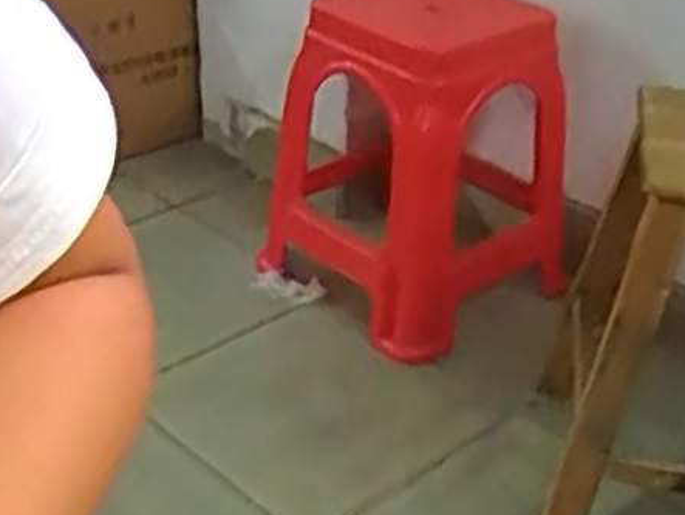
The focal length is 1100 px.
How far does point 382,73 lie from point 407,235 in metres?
0.229

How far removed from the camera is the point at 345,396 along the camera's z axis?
5.425 feet

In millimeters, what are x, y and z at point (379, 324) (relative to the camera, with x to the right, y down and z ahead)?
(55, 99, 1637)

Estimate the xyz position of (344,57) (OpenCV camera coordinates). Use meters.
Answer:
(0.003, -0.279, 1.565)

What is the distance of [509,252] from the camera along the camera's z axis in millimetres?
1771

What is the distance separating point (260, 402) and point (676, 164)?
31.68 inches

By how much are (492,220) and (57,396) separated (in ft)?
4.884

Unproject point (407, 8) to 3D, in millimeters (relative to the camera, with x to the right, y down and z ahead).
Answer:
(89, -338, 1522)

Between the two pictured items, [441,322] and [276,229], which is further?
[276,229]

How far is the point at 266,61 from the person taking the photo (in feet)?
6.373

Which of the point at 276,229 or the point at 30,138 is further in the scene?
the point at 276,229

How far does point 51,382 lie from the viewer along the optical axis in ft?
1.046

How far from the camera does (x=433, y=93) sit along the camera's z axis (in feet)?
4.945

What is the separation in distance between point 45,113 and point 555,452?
1.298m

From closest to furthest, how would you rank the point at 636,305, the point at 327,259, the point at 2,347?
the point at 2,347, the point at 636,305, the point at 327,259

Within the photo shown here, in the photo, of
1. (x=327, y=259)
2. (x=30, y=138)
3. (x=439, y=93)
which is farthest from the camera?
(x=327, y=259)

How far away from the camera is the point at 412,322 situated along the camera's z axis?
159.7cm

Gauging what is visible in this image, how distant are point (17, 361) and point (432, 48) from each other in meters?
1.227

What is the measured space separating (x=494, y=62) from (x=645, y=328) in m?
0.483

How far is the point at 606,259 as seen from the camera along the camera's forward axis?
1.289m

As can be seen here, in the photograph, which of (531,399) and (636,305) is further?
(531,399)

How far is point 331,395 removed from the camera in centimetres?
167.4

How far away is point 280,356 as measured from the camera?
1.743 m
